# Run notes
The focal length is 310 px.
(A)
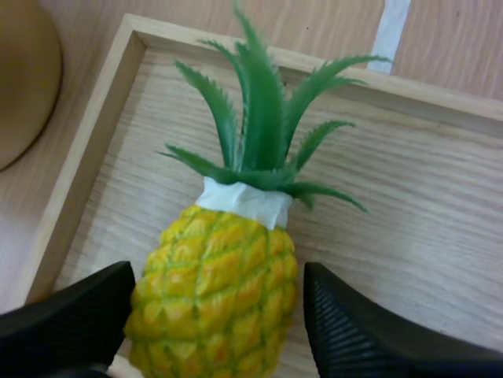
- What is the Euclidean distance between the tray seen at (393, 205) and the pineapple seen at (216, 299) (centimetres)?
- 9.3 centimetres
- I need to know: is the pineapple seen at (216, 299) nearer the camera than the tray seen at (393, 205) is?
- Yes
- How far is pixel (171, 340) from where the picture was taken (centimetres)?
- 8.4 centimetres
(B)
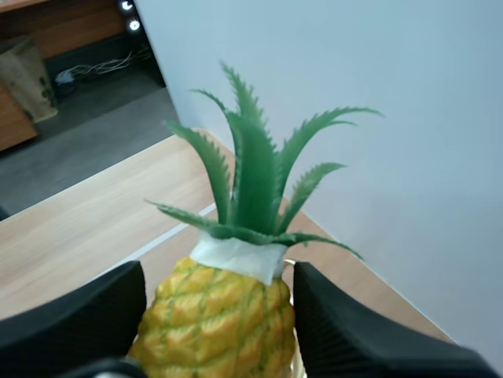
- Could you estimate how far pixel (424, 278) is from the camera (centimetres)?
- 32.3 centimetres
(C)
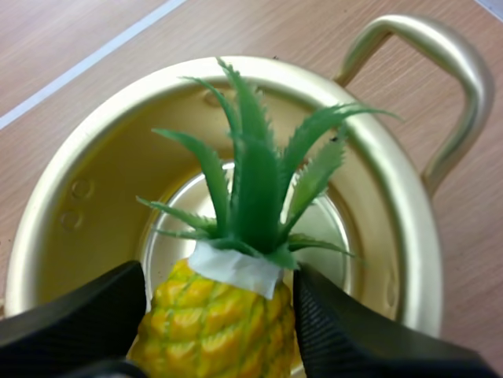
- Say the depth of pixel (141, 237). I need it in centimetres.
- 18.5 centimetres
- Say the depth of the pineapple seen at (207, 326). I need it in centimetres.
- 8.6 centimetres
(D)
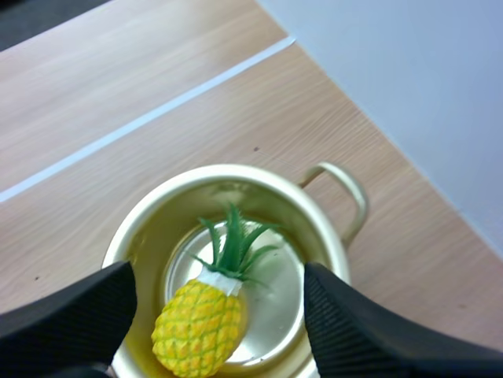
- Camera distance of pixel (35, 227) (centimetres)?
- 30.9 centimetres
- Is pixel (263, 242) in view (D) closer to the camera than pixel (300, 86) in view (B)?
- Yes
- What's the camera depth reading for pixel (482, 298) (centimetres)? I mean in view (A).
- 12.6 centimetres
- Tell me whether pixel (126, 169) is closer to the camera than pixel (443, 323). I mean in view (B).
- No
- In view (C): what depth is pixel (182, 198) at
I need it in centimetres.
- 19.1 centimetres
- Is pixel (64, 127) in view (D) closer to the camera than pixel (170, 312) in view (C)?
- No
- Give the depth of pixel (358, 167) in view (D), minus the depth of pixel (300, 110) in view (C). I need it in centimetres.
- 17.9 centimetres
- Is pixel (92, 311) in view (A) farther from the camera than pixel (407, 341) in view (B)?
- Yes
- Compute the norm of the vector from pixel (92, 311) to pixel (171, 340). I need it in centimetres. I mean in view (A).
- 2.4 centimetres
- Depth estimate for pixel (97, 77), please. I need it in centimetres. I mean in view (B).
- 227.2 centimetres
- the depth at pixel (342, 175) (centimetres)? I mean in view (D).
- 29.3 centimetres
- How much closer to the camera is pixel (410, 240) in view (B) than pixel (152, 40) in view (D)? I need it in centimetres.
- 9.2 centimetres
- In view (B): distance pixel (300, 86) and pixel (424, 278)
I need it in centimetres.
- 24.5 centimetres
